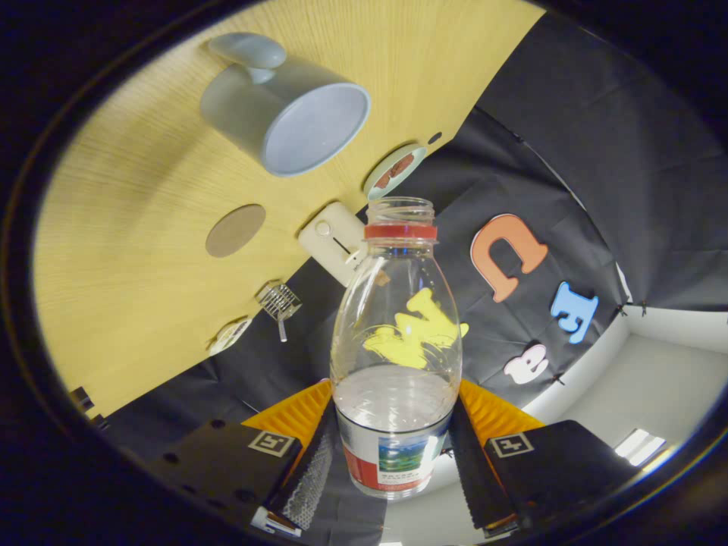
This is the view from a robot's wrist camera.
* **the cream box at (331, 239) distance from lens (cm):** 48.2
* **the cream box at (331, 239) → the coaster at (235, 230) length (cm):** 19.0
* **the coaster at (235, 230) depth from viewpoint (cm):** 35.6
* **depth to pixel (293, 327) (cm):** 88.7
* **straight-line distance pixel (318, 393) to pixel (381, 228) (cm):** 10.2
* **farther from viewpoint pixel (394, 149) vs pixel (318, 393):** pixel (394, 149)
